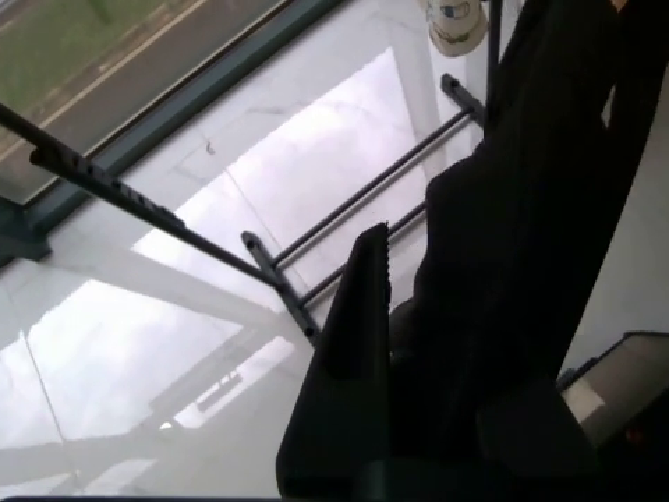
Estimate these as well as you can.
Q1. How far away from the viewer does point (378, 207) sit? Measure in centimeters. Return JSON.
A1. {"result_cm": 117.1}

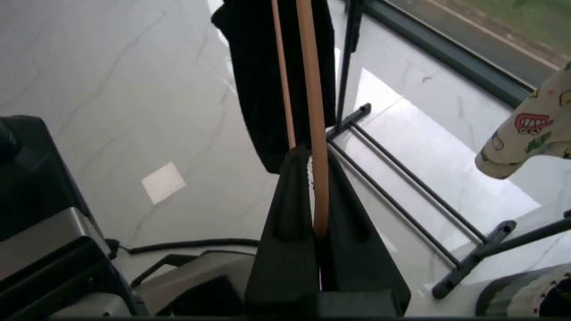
Q2. How far away from the viewer does point (202, 160) sit? Measure in centimeters. Return JSON.
A2. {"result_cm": 122.9}

